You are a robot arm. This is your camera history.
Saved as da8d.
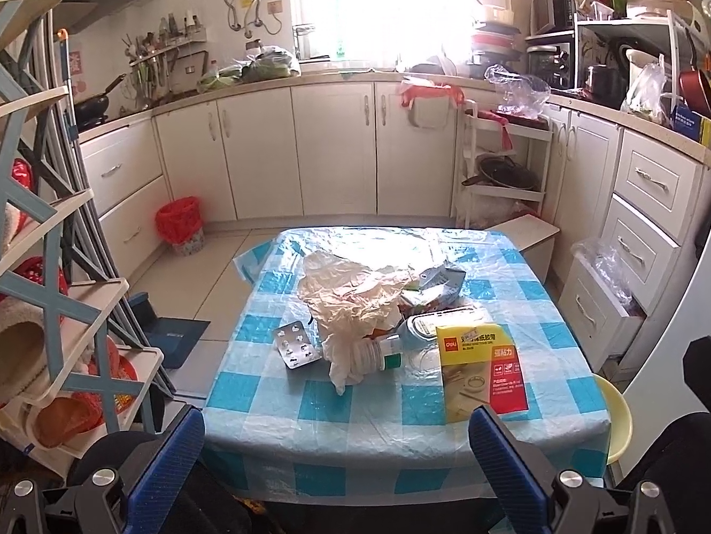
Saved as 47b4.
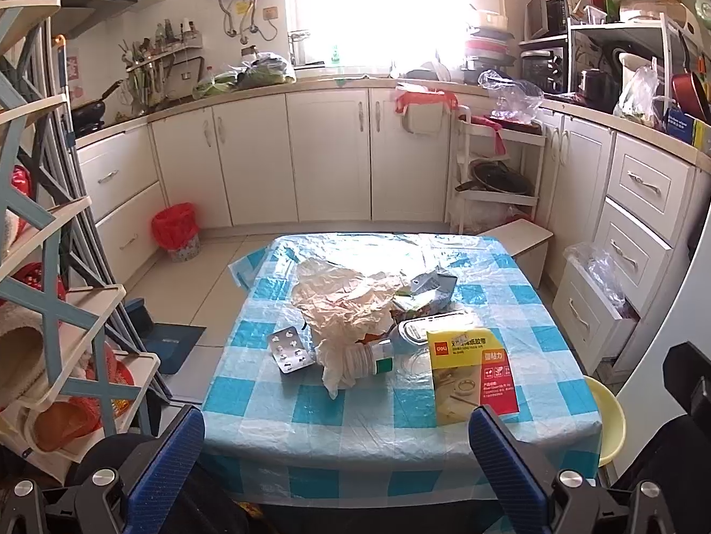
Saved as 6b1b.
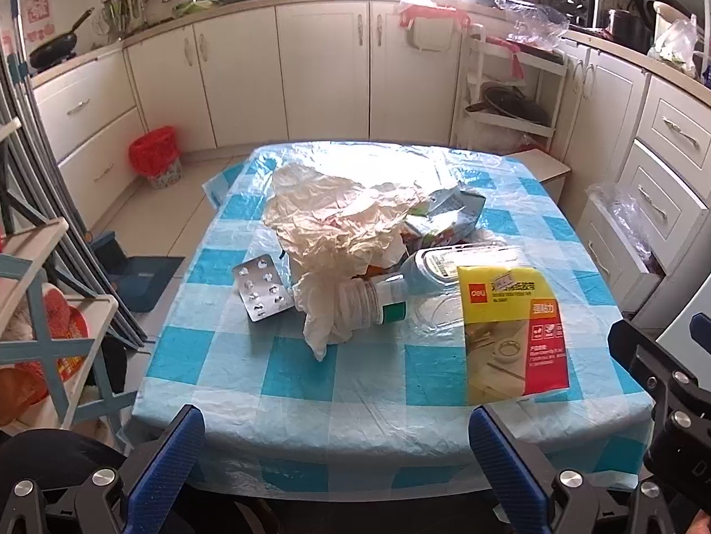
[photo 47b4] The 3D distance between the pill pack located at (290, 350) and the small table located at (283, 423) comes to 0.117 m.
